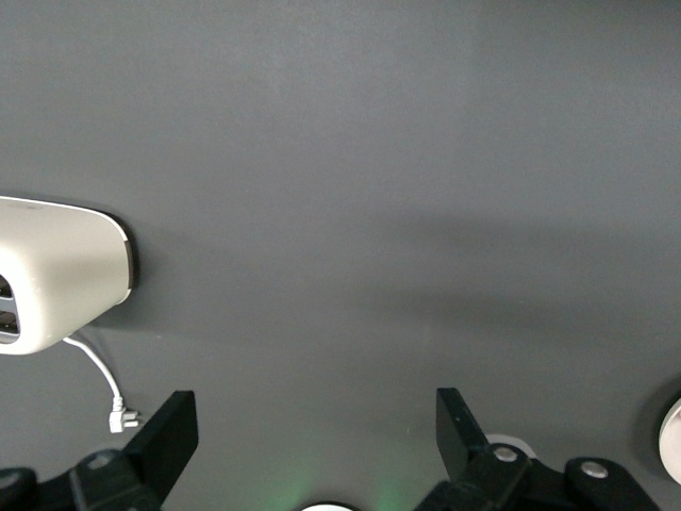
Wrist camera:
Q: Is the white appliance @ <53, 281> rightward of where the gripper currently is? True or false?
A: False.
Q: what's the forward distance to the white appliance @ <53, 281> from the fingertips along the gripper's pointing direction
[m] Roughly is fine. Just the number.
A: 0.26
